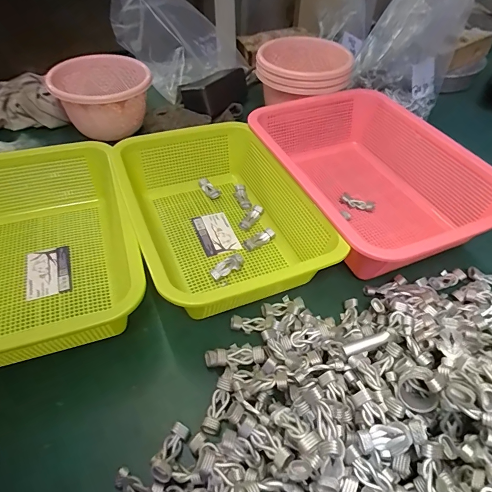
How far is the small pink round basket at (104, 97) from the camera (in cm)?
57.8
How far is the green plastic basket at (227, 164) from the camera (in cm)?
43.2
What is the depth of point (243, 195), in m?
0.499
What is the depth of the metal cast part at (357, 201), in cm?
50.1
